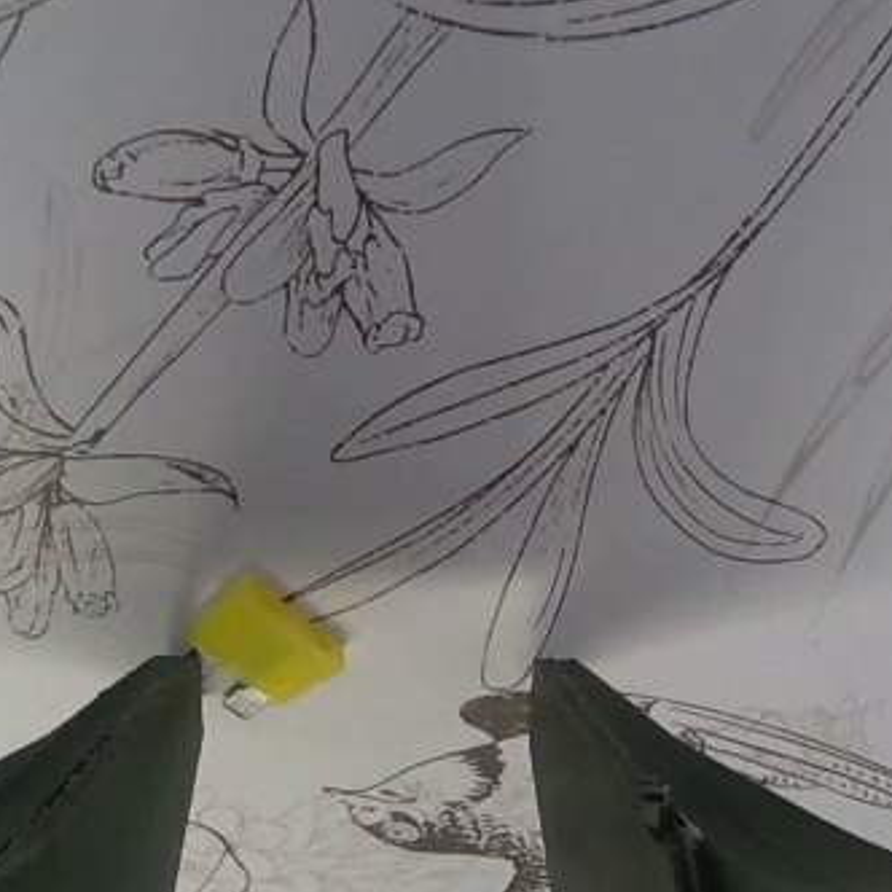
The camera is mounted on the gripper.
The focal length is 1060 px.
[request] Report the depth value at the loose yellow fuse at pixel (264, 640). Answer in cm.
[reply] 14.6 cm
[request] right of the claw: the loose yellow fuse at pixel (264, 640)? Reply YES or NO.
[reply] NO
